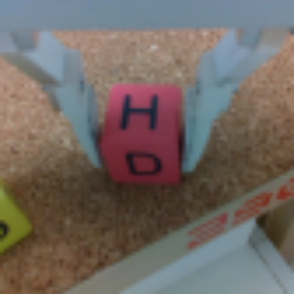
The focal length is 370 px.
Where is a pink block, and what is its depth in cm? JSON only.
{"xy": [141, 141], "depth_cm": 16.5}
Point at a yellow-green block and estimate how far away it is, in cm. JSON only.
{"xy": [15, 225], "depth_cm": 16.7}
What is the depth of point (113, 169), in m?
0.19
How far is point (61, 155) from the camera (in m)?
0.20
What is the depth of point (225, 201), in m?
0.18
